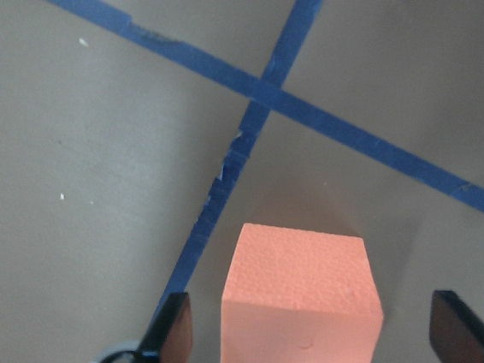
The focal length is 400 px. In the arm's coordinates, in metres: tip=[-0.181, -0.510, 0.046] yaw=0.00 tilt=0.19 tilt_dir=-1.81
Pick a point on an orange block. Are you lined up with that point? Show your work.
Orange block: pixel (301, 325)
Going straight down, the gripper lands at: (309, 301)
Offset right in the picture ≈ -0.003 m
Offset up in the picture ≈ 0.000 m
Picture right, in the arm's axes = (cos(yaw), sin(yaw)) = (cos(0.00), sin(0.00)) = (1.000, 0.000)
Picture up, in the arm's axes = (-sin(yaw), cos(yaw)) = (0.000, 1.000)
Move = offset right × picture right + offset up × picture up = -0.003 × (1.000, 0.000) + 0.000 × (0.000, 1.000) = (-0.003, 0.000) m
Target = tip + move = (-0.181, -0.510) + (-0.003, 0.000) = (-0.184, -0.510) m
Length of the move = √((-0.003)² + 0.000²) = 0.003 m
Lined up (within 0.02 m)? 0.003 < 0.02, so yes
